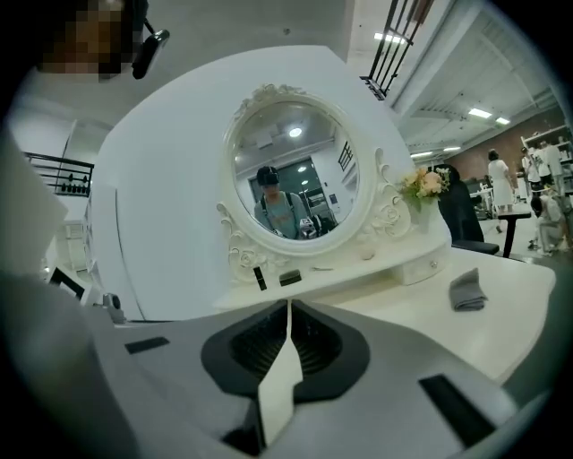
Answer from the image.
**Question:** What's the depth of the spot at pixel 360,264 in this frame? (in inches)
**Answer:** Approximately 13.6in.

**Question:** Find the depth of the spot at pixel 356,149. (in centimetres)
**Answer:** Approximately 39.8cm.

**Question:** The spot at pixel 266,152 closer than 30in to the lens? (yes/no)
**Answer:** Yes.

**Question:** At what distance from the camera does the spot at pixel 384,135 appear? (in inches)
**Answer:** Approximately 14.7in.

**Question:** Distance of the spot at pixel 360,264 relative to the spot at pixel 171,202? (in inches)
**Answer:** Approximately 31.4in.

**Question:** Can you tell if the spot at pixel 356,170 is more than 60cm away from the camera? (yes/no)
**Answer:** No.

